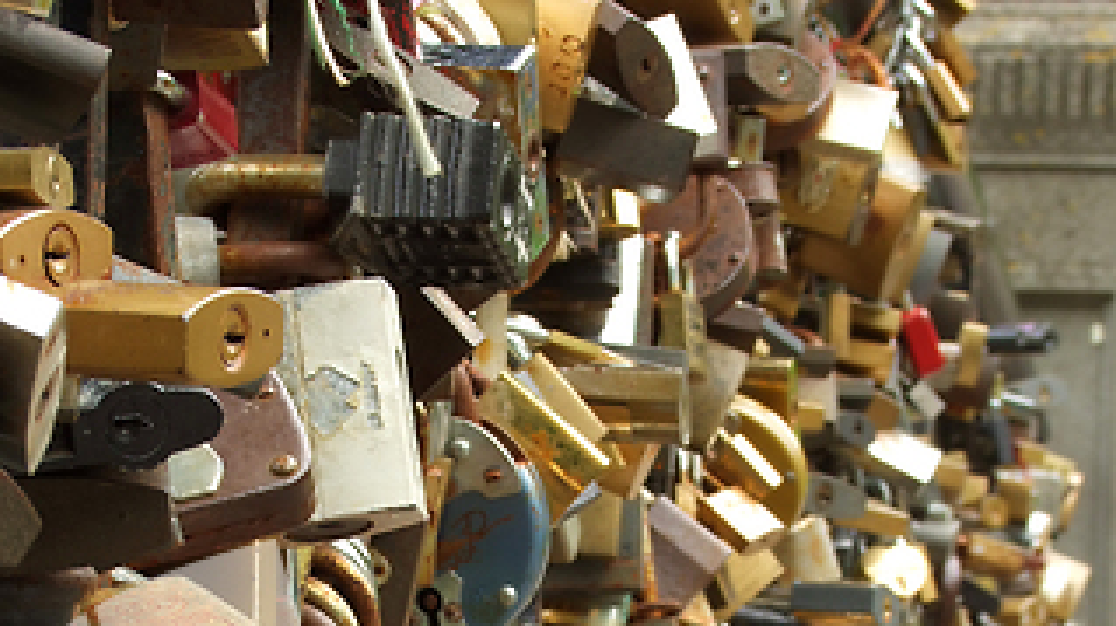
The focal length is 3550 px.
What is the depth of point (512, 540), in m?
1.26
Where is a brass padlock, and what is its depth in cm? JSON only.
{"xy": [173, 330], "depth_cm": 83.4}
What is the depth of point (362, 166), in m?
1.11
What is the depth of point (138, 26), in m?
0.99
